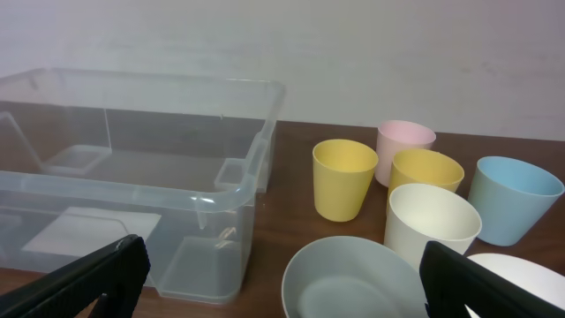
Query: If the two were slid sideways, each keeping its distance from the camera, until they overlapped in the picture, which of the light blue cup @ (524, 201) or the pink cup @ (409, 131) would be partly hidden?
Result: The pink cup
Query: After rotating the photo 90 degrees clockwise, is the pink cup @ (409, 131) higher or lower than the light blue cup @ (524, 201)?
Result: Higher
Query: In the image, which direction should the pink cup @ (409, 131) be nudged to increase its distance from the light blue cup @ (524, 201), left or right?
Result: Left
